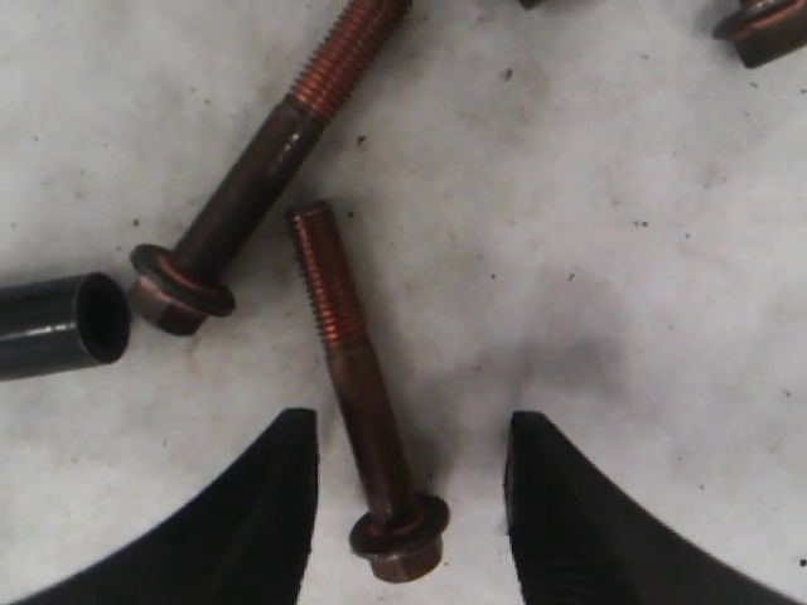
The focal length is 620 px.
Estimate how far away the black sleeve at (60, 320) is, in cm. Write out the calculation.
Physical size ~ 1.7 cm
Edge pixels: (54, 278), (69, 369)
Size in the image = sqrt((69 - 54)**2 + (369 - 278)**2) = 92 px
Distance from the camera = focal length * physical size / size in the image = 620 * 1.7 / 92 = 11.5 cm
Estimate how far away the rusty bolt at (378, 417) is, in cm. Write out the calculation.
Physical size ~ 6.0 cm
Edge pixels: (350, 269), (409, 580)
Size in the image = sqrt((409 - 350)**2 + (580 - 269)**2) = 317 px
Distance from the camera = focal length * physical size / size in the image = 620 * 6.0 / 317 = 11.7 cm
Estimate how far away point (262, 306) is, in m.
0.127
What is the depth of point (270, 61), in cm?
11.7
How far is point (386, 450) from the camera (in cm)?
12.0
